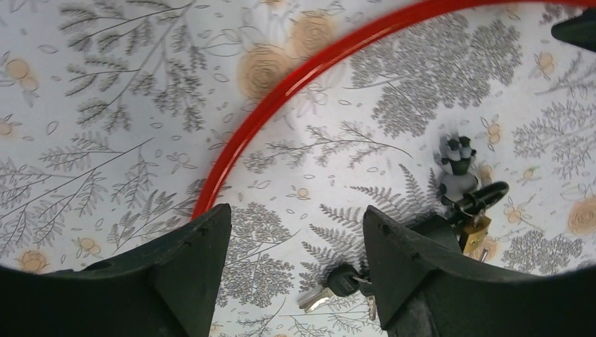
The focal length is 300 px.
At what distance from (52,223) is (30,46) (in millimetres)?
126

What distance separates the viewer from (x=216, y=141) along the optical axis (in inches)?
8.72

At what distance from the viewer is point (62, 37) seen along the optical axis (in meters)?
0.188

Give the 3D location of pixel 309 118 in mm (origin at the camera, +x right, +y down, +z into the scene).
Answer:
(7, -39, 224)

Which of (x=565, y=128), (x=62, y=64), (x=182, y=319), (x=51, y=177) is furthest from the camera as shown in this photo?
(x=565, y=128)

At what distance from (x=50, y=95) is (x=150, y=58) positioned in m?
0.071

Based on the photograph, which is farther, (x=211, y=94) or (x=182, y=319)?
(x=211, y=94)

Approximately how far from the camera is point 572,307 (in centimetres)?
3.8

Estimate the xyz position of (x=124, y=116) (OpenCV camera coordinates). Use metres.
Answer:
(-0.122, -0.038, 0.208)

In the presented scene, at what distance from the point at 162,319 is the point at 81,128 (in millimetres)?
189

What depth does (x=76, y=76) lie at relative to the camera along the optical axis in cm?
19.6

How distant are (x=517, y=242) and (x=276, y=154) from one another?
248mm

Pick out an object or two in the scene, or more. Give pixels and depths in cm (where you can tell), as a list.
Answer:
- red cable [281,92]
- key [330,288]: 26.7 cm

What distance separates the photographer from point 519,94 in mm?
236

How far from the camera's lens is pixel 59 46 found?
0.189 m

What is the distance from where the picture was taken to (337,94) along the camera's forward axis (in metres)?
0.220

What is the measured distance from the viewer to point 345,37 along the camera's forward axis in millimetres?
207

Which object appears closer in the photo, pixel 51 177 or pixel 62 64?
pixel 62 64
